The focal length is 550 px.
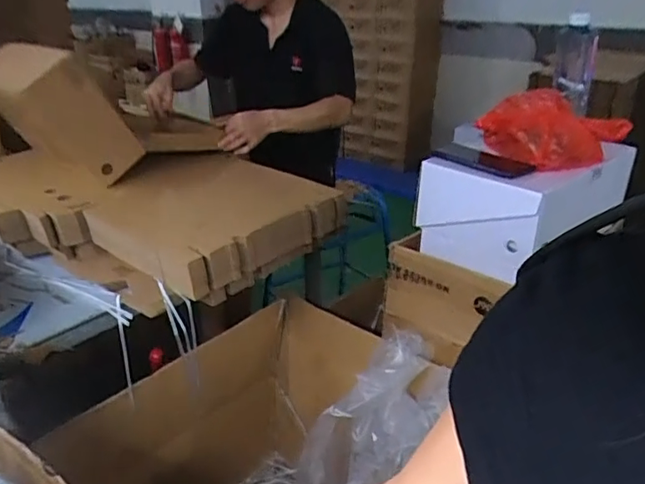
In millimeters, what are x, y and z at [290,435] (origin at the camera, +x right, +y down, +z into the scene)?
(-83, 499, 1424)

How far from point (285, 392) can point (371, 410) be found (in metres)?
0.42

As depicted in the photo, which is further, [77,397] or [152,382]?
[152,382]

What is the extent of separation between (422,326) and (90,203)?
692mm

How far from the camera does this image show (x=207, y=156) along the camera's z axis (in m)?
1.25

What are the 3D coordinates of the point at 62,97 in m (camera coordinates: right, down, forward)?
(-0.458, -0.255, 0.953)

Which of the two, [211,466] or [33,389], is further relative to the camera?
[211,466]

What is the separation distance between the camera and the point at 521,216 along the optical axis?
86.6 cm

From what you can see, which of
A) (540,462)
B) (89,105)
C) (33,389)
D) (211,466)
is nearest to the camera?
(540,462)

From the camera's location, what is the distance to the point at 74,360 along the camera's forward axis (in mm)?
907

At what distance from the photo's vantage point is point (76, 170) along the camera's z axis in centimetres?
104.3

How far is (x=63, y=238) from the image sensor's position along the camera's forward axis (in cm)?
104.0

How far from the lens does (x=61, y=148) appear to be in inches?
40.98

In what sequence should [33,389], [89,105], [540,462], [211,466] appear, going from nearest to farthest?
[540,462] < [33,389] < [89,105] < [211,466]

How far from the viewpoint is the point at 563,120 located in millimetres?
910

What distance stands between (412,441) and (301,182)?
22.71 inches

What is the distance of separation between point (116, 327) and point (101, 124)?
373 millimetres

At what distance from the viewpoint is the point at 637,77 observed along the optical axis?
2.46 metres

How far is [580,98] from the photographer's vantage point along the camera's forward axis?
103.2cm

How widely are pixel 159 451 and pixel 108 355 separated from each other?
12.25 inches

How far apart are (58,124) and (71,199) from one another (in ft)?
0.49

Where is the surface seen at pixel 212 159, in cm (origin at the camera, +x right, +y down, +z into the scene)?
(-24.7, -18.4, 122.3)

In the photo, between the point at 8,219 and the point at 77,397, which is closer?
the point at 77,397
